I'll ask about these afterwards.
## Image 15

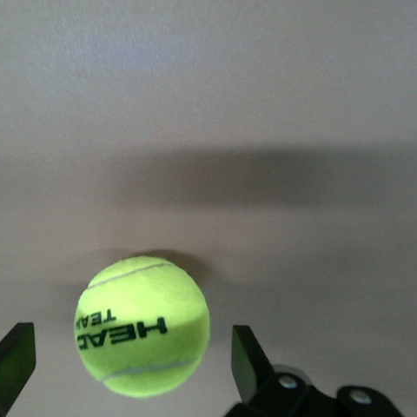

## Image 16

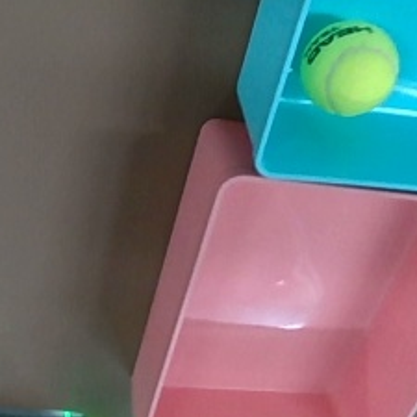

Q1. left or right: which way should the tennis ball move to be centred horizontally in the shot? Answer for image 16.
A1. left

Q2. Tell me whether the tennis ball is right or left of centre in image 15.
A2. left

